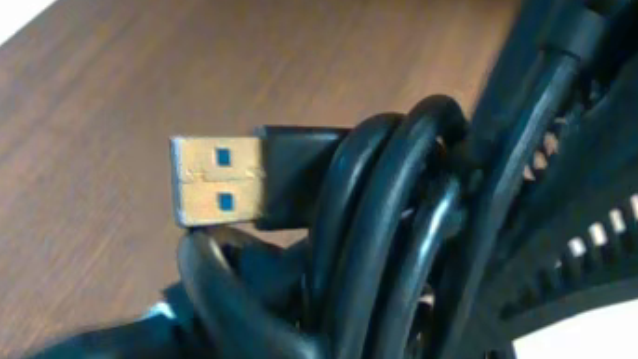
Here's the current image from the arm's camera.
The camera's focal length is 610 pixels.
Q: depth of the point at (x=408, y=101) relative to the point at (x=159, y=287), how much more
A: Along the optical axis, the point at (x=408, y=101) is offset behind the point at (x=159, y=287) by 167 mm.
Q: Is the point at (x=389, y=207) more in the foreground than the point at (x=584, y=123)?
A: Yes
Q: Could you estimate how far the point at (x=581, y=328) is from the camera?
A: The camera is separated from the point at (x=581, y=328) by 475 mm.
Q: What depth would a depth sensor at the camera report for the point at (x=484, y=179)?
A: Along the camera's viewing axis, the point at (x=484, y=179) is 96 mm out.
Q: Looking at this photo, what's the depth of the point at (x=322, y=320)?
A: As far as I can tell, the point at (x=322, y=320) is 85 mm from the camera.
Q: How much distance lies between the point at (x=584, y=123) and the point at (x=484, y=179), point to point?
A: The point at (x=484, y=179) lies at a distance from the point at (x=584, y=123) of about 28 mm.
